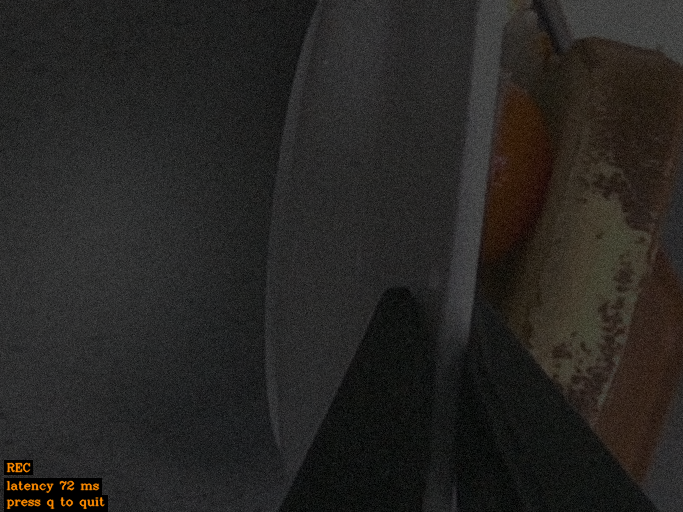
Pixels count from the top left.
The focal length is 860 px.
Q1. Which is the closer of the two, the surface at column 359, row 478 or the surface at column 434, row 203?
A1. The surface at column 359, row 478.

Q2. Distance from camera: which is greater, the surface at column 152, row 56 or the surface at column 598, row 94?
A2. The surface at column 152, row 56.

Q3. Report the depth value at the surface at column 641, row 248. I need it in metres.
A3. 0.151 m.

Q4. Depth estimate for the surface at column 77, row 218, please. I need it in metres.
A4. 0.183 m.

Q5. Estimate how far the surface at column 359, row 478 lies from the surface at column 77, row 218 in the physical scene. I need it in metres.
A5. 0.129 m.

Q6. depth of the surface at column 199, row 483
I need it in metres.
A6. 0.236 m.

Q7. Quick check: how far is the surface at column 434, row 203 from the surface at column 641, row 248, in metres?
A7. 0.071 m.

